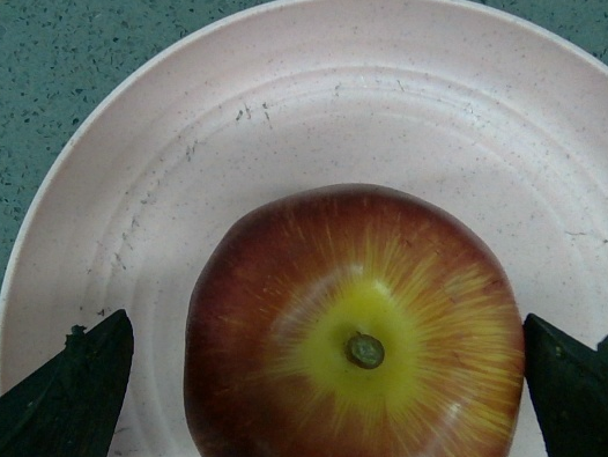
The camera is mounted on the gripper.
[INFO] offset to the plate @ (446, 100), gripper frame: right: 5.0 cm, up: 3.0 cm, forward: 8.9 cm
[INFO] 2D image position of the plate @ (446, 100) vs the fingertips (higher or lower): higher
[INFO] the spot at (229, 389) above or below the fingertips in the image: below
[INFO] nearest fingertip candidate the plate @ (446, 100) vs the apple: the apple
